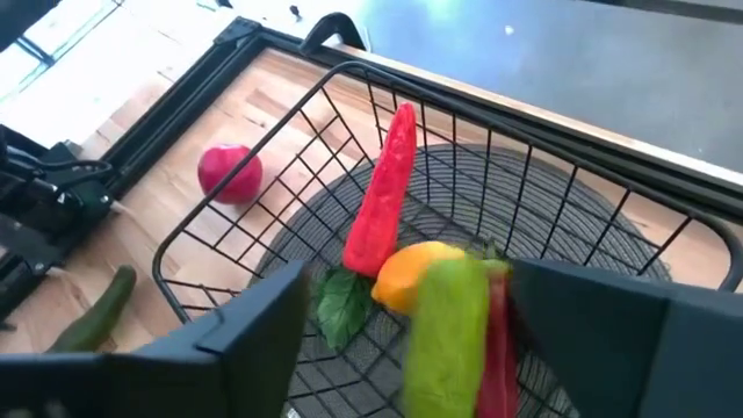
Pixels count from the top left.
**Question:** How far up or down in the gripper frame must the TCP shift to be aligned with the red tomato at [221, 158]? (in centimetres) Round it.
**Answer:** 3 centimetres down.

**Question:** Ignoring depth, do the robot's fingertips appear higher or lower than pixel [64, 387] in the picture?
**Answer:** Higher.

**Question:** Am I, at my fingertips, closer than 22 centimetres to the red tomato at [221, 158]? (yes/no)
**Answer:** No.

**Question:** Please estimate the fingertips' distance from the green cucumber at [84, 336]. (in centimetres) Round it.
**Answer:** 43 centimetres.

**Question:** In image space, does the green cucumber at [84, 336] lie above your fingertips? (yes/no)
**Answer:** No.

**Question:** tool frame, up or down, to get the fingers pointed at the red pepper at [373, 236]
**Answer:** Down.

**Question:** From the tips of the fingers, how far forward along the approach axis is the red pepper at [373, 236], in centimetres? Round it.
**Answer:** 19 centimetres.

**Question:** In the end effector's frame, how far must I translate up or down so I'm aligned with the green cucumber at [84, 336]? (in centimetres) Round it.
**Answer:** 20 centimetres down.

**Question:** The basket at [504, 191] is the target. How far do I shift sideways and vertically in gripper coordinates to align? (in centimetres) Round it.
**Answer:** 10 centimetres right; 5 centimetres down.

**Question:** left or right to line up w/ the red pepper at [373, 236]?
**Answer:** Left.

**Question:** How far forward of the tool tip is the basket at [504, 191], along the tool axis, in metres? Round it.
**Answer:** 0.24 metres.

